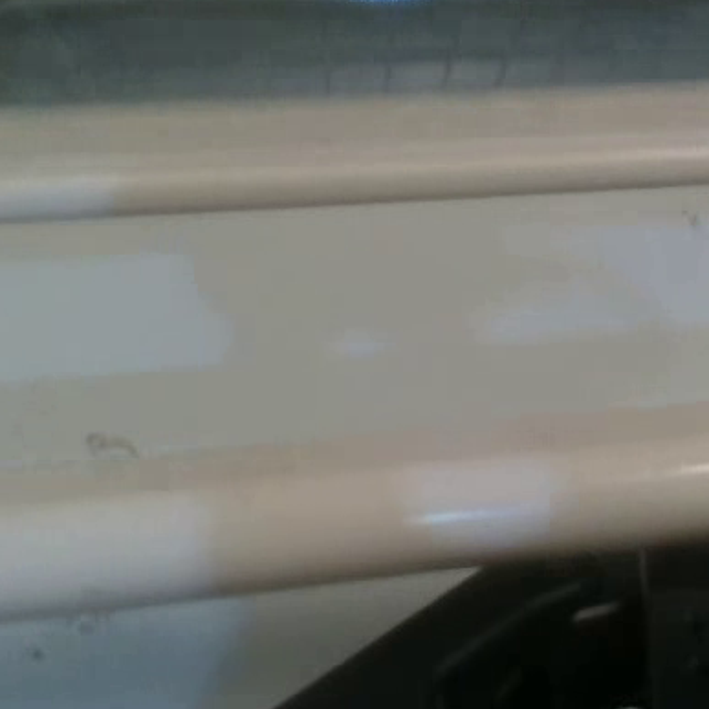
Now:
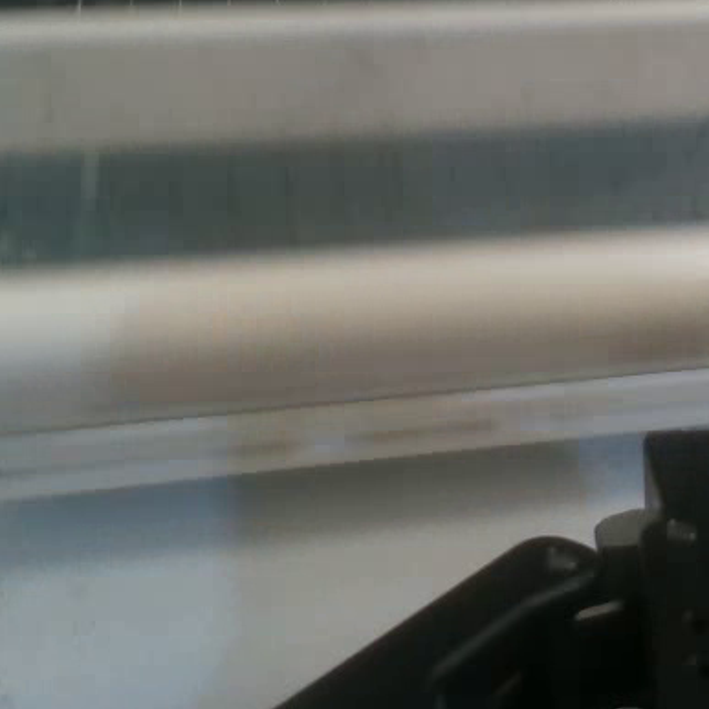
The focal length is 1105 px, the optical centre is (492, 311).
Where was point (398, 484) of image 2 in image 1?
[355, 38]
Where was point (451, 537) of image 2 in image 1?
[413, 90]
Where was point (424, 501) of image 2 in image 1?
[384, 55]
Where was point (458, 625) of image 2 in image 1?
on the gripper
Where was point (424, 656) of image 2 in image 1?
on the gripper
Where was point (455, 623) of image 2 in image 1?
on the gripper
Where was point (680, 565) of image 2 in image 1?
on the gripper
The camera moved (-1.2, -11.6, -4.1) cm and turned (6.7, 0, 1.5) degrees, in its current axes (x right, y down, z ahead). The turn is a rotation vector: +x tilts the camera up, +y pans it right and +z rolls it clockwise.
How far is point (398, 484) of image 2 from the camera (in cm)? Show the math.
Match in image 1: (355, 38)
Lens distortion: small
With the camera's turn undone = (355, 38) rotated by (-6.7, 0, -1.5) degrees = (353, 175)
Disparity in y = 175 − 484 = -309 px
Pixels from centre = 175 − 311 = -136 px
Depth = (focal length × move down − pixels from centre × move ahead) ÷ disparity = (1105 × (-11.6) − (-136) × (-4.1)) ÷ (-309) = (-12818 − 557.6) ÷ (-309) = -13375.6 ÷ (-309) = 43.3 cm
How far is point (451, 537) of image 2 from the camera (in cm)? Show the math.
Match in image 1: (413, 90)
Lens distortion: small
With the camera's turn undone = (413, 90) rotated by (-6.7, 0, -1.5) degrees = (410, 224)
Disparity in y = 224 − 537 = -313 px
Pixels from centre = 224 − 311 = -87 px
Depth = (focal length × move down − pixels from centre × move ahead) ÷ disparity = (1105 × (-11.6) − (-87) × (-4.1)) ÷ (-313) = (-12818 − 356.7) ÷ (-313) = -13174.7 ÷ (-313) = 42.1 cm
